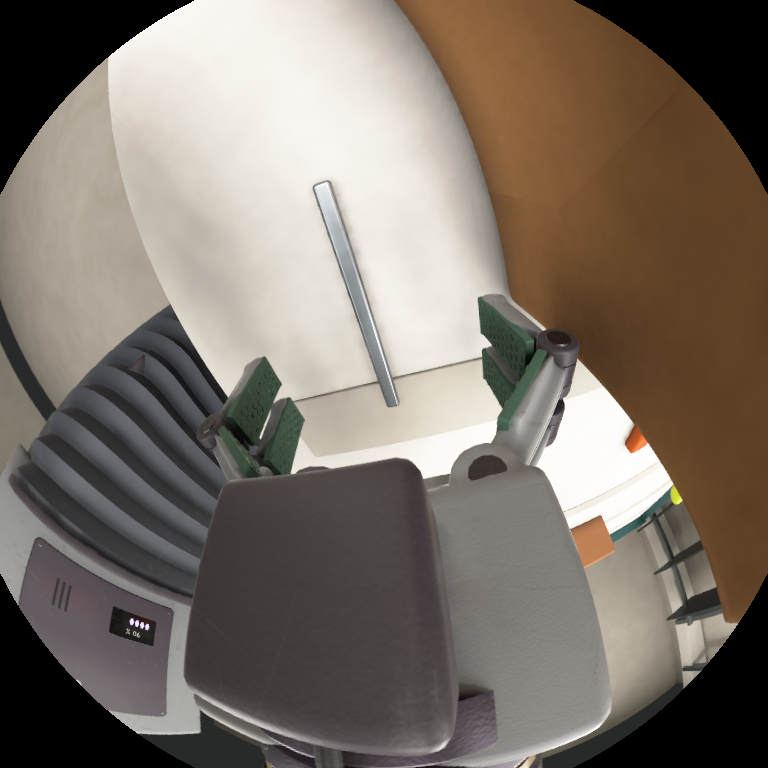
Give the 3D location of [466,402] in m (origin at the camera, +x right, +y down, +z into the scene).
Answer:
(0.074, 0.017, 0.224)

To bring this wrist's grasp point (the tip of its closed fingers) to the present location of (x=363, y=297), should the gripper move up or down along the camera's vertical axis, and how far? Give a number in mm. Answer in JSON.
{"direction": "up", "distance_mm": 46}

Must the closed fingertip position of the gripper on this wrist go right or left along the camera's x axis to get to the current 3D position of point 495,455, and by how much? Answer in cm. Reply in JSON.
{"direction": "right", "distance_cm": 2.6}

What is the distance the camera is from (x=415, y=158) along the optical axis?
0.110 m

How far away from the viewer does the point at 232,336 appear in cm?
17.7

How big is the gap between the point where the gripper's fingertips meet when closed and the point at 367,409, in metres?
0.095

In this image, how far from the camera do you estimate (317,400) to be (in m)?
0.216

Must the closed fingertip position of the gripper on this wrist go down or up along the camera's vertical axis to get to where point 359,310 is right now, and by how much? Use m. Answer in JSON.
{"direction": "up", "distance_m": 0.039}

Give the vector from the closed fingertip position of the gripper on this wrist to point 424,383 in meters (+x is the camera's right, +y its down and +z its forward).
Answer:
(0.036, 0.009, 0.073)

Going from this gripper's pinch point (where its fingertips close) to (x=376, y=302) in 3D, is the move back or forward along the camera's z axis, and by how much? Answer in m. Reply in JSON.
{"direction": "forward", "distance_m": 0.033}

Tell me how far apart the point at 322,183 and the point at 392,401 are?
0.170 metres

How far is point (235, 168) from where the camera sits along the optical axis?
0.335 feet

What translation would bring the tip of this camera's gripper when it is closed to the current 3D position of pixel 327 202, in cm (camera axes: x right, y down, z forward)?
(-3.0, -9.5, -1.5)

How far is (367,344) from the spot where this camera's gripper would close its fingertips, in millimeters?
51

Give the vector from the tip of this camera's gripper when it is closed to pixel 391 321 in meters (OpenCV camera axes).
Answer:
(0.008, -0.034, 0.042)

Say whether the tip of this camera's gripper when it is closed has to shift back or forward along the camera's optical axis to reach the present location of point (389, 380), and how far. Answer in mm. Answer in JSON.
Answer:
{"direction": "forward", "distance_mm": 66}

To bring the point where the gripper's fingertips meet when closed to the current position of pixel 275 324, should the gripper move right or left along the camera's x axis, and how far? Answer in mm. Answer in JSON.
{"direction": "left", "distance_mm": 77}

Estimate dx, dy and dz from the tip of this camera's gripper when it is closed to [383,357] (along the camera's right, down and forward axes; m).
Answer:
(0.002, -0.010, 0.053)
